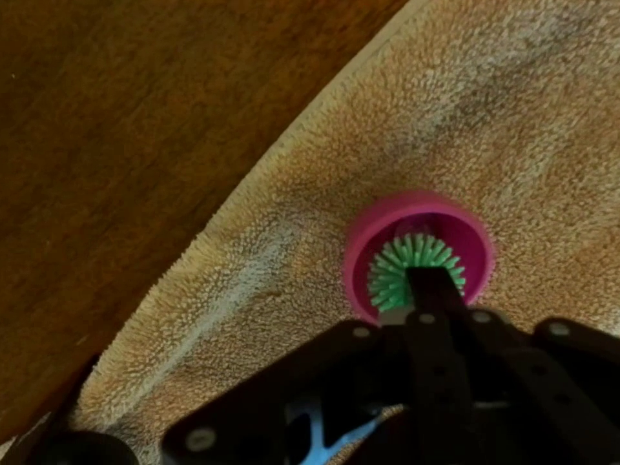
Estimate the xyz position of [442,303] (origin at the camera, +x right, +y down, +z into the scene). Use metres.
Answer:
(0.039, 0.021, 0.136)

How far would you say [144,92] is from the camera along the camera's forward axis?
190 mm

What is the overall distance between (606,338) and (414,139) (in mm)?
106

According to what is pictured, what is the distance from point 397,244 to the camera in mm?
180

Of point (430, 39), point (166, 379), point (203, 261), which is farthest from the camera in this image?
point (166, 379)

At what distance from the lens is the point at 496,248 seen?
8.40 inches

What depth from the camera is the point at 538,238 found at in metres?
0.211

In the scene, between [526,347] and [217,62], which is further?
[217,62]

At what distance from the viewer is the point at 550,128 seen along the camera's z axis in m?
0.190

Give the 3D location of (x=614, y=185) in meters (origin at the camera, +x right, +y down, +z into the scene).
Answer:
(0.134, -0.021, 0.200)

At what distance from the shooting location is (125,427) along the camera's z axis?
0.244m

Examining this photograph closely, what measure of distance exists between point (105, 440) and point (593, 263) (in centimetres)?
23.7

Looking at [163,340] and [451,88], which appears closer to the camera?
[451,88]

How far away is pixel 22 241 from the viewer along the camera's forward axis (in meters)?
0.216

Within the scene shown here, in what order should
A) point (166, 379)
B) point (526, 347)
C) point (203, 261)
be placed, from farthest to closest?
1. point (166, 379)
2. point (203, 261)
3. point (526, 347)

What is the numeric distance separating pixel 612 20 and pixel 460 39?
2.32 inches

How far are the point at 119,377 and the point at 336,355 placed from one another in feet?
0.460

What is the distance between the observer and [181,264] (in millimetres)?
203

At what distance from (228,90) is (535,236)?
0.488ft

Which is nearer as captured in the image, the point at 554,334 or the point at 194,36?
the point at 554,334

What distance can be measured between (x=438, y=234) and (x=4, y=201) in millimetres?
180

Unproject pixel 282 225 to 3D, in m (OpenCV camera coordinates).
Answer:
(-0.011, -0.003, 0.201)

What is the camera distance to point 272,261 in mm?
216
